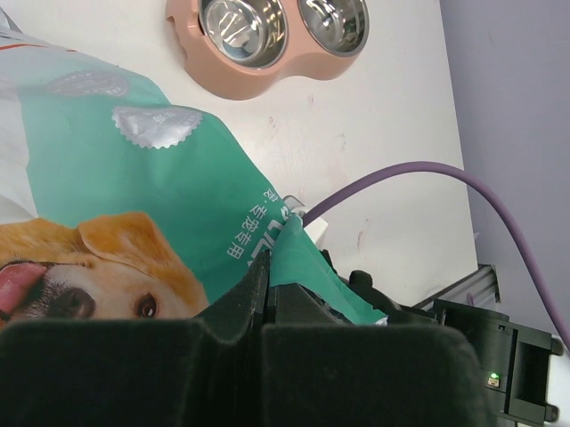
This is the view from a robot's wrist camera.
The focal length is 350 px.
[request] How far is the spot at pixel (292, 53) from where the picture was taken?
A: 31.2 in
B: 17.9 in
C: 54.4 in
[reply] B
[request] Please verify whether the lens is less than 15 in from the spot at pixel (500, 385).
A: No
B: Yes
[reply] B
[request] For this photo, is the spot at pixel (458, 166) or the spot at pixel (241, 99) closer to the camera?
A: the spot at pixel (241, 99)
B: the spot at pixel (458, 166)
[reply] A
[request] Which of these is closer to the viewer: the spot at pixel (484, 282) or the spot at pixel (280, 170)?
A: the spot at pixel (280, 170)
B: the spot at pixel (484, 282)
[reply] A
